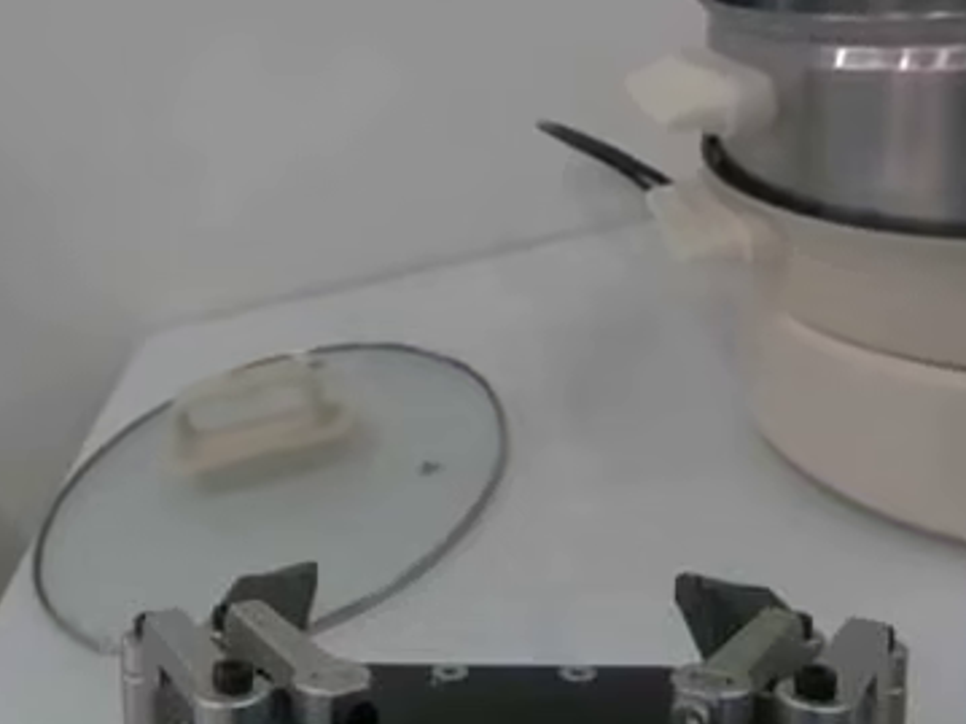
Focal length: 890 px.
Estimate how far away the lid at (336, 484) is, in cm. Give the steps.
Actual span ≈ 27.5 cm
Edges: (37, 541), (505, 452)
Span in the image = √((505 − 37)² + (541 − 452)²) = 476 px
Depth = focal length × actual span / span in the image = 890 × 27.5 / 476 = 51.4 cm
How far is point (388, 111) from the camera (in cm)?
66.4
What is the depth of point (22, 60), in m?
0.632
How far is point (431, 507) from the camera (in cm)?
45.7
